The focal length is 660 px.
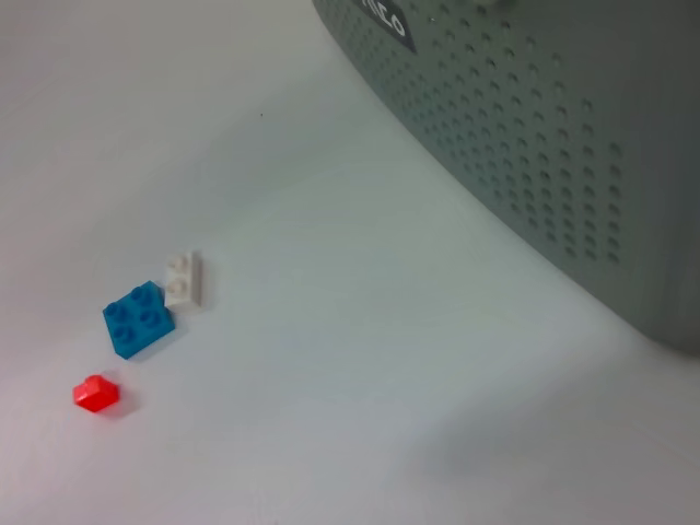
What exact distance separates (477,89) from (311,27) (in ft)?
0.763

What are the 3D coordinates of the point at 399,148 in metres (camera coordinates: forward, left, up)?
(0.360, -0.023, 0.064)

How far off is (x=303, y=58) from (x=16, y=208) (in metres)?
0.214

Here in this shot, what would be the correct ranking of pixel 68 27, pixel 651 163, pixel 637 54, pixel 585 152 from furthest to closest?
pixel 68 27, pixel 585 152, pixel 651 163, pixel 637 54

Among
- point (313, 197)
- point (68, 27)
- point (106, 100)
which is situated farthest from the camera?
point (68, 27)

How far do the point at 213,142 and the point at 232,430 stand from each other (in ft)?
0.604

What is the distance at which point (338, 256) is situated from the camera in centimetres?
34.1

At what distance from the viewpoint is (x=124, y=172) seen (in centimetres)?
42.6

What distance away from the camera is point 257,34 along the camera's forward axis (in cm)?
44.5

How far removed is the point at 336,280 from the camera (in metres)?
0.334

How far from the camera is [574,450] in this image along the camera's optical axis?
261 millimetres

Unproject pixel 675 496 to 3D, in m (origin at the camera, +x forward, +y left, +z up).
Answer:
(0.242, -0.116, -0.084)

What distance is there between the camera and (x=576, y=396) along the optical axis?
0.885 feet

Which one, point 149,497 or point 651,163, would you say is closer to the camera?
point 651,163

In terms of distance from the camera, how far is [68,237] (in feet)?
1.359

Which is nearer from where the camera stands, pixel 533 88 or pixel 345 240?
pixel 533 88

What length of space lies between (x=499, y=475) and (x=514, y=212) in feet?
0.353

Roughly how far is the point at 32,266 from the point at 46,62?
0.622 ft

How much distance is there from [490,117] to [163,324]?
20.2 cm

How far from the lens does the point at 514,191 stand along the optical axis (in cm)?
26.3

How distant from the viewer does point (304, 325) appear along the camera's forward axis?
12.92 inches

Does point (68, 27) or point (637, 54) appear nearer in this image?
point (637, 54)

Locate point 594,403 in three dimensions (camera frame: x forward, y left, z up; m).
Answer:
(0.267, -0.095, -0.055)
